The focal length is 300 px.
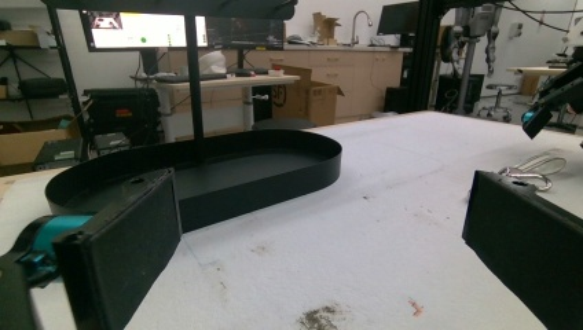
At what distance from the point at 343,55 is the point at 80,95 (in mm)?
2445

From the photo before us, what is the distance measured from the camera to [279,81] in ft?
5.739

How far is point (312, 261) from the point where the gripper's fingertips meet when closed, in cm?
11.2

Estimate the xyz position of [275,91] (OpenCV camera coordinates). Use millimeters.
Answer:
(-140, -640, 2596)

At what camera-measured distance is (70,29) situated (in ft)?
7.743

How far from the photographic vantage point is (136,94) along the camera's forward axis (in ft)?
7.525

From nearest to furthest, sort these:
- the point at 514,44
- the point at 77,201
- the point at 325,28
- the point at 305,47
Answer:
the point at 77,201, the point at 305,47, the point at 325,28, the point at 514,44

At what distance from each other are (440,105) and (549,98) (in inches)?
140.94

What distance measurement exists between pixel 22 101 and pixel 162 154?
2.881m

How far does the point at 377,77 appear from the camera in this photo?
338.7 cm

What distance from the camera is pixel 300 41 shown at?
2.927m

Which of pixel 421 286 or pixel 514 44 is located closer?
pixel 421 286

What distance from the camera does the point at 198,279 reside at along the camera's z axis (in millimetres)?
190

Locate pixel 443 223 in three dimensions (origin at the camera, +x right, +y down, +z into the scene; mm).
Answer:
(130, 50, 254)

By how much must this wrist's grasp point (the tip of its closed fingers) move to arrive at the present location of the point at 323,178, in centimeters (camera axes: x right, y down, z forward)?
(2.4, 0.6, 20.0)

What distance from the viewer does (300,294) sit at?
0.179m

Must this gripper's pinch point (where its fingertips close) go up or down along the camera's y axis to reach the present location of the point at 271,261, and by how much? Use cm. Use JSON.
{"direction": "down", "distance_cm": 6.0}

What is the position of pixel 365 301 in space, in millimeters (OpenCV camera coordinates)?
(43, 80, 174)

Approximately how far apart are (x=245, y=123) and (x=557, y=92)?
74.84 inches

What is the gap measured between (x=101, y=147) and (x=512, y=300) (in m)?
1.788

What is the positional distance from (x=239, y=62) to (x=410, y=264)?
6.995 ft

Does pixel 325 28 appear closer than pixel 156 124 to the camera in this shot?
No

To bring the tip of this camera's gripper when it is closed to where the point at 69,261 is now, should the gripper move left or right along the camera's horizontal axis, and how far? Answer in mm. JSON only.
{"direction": "left", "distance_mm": 48}

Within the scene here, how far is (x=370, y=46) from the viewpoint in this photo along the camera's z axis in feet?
11.166

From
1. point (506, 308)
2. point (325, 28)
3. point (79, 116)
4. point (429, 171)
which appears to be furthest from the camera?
point (325, 28)

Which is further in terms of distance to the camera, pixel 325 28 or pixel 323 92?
pixel 325 28

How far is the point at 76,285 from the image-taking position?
5.2 cm
